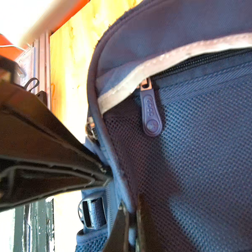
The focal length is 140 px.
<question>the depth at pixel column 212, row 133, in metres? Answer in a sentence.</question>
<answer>Pixel column 212, row 133 has a depth from the camera of 0.092 metres.</answer>
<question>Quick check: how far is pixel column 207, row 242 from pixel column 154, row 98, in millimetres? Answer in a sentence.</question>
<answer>Going straight from pixel column 207, row 242 to pixel column 154, row 98 covers 92 millimetres.</answer>
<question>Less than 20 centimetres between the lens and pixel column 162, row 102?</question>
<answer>Yep</answer>
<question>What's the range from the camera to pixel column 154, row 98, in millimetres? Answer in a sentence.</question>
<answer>The camera is separated from pixel column 154, row 98 by 96 millimetres.</answer>
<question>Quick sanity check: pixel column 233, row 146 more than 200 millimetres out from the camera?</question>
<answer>Nope</answer>
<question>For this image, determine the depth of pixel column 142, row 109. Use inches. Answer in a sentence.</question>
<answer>The range from the camera to pixel column 142, row 109 is 3.8 inches.</answer>
